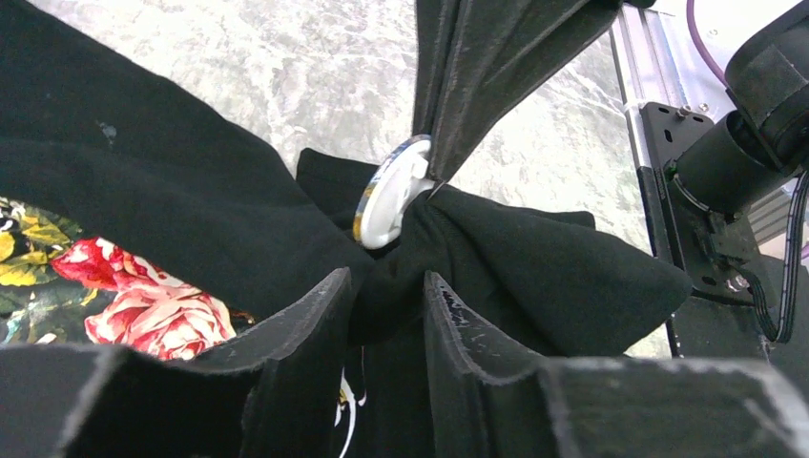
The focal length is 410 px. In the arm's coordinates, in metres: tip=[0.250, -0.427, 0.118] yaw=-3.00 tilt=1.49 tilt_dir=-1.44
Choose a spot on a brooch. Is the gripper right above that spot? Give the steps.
Brooch: at (389, 197)
Going straight down, the gripper lands at: (366, 360)
Error right in the picture ≈ -0.003 m
Error up in the picture ≈ 0.013 m
Picture right, in the arm's axes = (cos(yaw), sin(yaw)) = (cos(-3.00), sin(-3.00)) = (-0.990, -0.141)
Picture up, in the arm's axes = (-sin(yaw), cos(yaw)) = (0.141, -0.990)
Move = error right × picture right + error up × picture up = -0.003 × (-0.990, -0.141) + 0.013 × (0.141, -0.990) = (0.005, -0.012) m
Goal = tip + move = (0.250, -0.427) + (0.005, -0.012) = (0.255, -0.439) m
Length of the move = √(0.005² + (-0.012)²) = 0.013 m
Lined up (within 0.02 m)? 0.013 < 0.02, so yes
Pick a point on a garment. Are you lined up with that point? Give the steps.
Garment: at (144, 181)
Going straight down, the gripper lands at: (366, 360)
Error right in the picture ≈ -0.120 m
Error up in the picture ≈ 0.067 m
Picture right, in the arm's axes = (cos(yaw), sin(yaw)) = (cos(-3.00), sin(-3.00)) = (-0.990, -0.141)
Picture up, in the arm's axes = (-sin(yaw), cos(yaw)) = (0.141, -0.990)
Move = error right × picture right + error up × picture up = -0.120 × (-0.990, -0.141) + 0.067 × (0.141, -0.990) = (0.128, -0.049) m
Goal = tip + move = (0.250, -0.427) + (0.128, -0.049) = (0.378, -0.476) m
Length of the move = √(0.128² + (-0.049)²) = 0.137 m
Lined up (within 0.02 m)? 0.137 ≥ 0.02, so no
